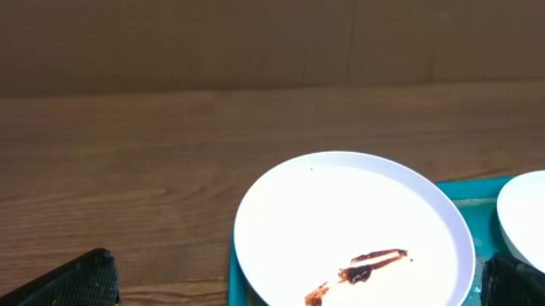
Measure the spot at 95,153 to the tray at 236,305, straight line.
A) 7.2 cm B) 3.6 cm C) 14.5 cm D) 29.0 cm
-> D
Measure the spot at 396,124 to the spot at 223,65, straight line.
A) 16.2 cm B) 27.8 cm C) 47.8 cm
-> B
Measure the spot at 82,36 to the spot at 382,119, straight line.
A) 22.1 cm B) 44.9 cm C) 91.3 cm
-> B
Measure the spot at 33,23 to the spot at 242,279, straight line.
A) 49.9 cm B) 33.2 cm
-> A
Of the tray at 236,305 and the spot at 82,36, which one is farther from the camera?
A) the tray at 236,305 B) the spot at 82,36
-> B
